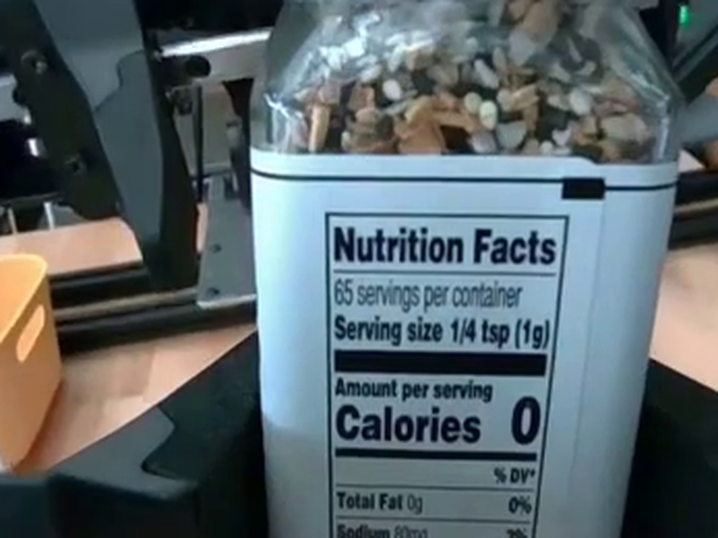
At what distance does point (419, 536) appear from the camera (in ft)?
0.246

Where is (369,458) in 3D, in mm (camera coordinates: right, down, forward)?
(1, 20, 72)

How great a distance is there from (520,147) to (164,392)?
394 mm

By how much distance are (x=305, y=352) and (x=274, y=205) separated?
0.051 feet

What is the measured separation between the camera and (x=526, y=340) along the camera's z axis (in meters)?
0.068

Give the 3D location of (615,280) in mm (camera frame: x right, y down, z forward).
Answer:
(25, 1, 67)

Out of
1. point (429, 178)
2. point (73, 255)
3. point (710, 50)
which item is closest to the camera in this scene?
point (429, 178)

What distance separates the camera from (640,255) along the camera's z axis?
67 millimetres

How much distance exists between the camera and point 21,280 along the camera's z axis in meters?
0.413

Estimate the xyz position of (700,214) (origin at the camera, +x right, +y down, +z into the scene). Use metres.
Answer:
(0.253, -0.041, 0.498)

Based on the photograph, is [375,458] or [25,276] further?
[25,276]

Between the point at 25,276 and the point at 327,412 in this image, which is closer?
the point at 327,412

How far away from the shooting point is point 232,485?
0.073 m

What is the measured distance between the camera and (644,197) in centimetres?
6.6

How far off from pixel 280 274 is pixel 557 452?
0.035 m

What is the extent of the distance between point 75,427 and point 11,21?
32.2 centimetres

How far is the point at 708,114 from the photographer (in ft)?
2.347

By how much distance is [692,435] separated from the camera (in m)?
0.072

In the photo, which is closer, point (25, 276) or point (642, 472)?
point (642, 472)

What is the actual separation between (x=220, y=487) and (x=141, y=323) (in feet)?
1.353

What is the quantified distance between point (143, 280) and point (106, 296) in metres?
0.029

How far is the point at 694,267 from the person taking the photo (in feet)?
1.542

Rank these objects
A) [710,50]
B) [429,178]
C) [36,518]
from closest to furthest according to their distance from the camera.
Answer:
[36,518] < [429,178] < [710,50]
